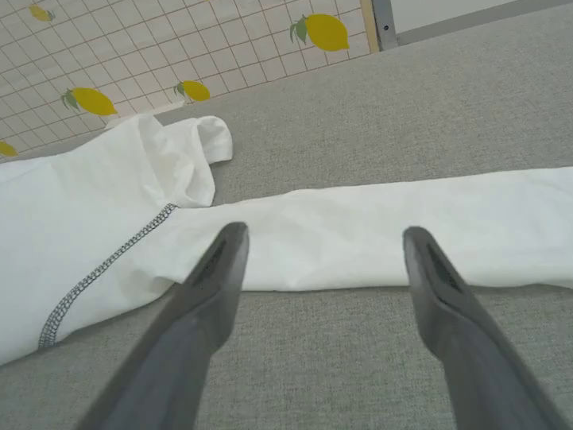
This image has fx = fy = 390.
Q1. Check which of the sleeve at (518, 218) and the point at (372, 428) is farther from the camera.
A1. sleeve at (518, 218)

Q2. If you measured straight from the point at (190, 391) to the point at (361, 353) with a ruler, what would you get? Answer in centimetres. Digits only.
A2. 11.1

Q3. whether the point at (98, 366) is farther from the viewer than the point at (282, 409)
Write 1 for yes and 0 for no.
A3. 1

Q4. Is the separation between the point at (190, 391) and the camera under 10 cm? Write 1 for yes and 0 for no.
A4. 1

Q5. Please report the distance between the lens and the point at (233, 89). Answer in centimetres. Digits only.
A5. 92.2

